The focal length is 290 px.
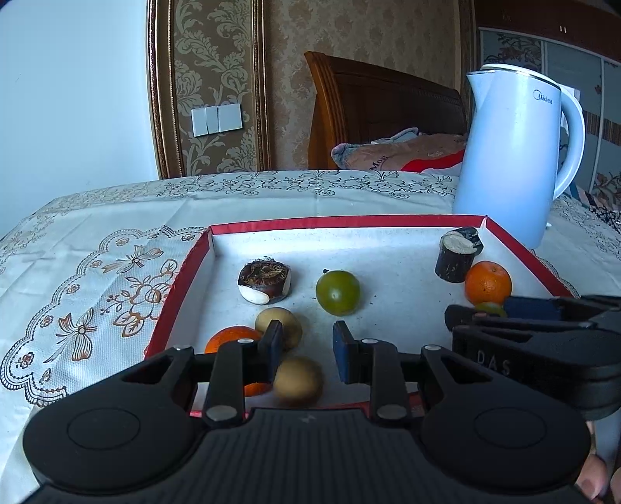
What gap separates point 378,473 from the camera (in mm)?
42

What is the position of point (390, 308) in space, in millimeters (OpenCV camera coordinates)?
(66, 40, 223)

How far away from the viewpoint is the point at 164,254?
302 millimetres

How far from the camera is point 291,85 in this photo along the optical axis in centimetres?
102.0

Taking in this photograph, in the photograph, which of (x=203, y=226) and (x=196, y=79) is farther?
(x=196, y=79)

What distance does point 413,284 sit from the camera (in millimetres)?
247

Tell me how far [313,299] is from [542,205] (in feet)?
1.071

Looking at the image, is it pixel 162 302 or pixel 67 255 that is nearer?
pixel 162 302

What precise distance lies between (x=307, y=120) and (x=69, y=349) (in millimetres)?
1189

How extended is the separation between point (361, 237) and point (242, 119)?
0.799m

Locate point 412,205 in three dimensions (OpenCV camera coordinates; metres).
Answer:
(0.156, -0.078, 0.412)

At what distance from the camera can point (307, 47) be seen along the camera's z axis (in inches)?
38.61

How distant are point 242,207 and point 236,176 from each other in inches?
6.92

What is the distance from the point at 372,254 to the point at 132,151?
2.590 feet

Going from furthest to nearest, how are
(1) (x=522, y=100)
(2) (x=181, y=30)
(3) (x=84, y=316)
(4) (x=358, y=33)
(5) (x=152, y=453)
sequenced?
1. (4) (x=358, y=33)
2. (2) (x=181, y=30)
3. (1) (x=522, y=100)
4. (3) (x=84, y=316)
5. (5) (x=152, y=453)

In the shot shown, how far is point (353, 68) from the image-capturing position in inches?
43.75

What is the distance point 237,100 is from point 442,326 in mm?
930

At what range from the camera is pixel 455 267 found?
237 mm

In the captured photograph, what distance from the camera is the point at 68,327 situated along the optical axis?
0.197 meters

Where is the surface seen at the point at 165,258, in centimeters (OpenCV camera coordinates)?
(-15.6, 0.0, 29.4)

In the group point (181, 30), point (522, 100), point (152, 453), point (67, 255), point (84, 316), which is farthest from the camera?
point (181, 30)

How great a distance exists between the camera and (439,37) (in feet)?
5.302

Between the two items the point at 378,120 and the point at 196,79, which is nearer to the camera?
the point at 196,79
